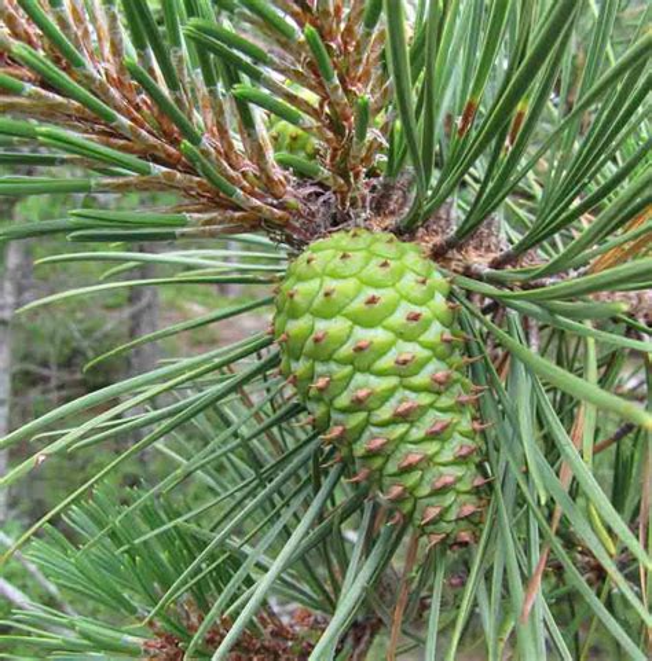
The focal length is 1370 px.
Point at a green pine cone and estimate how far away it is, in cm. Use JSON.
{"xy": [387, 375], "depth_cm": 27.9}
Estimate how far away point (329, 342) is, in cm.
28.0
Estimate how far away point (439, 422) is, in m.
0.284
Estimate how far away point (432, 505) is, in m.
0.290
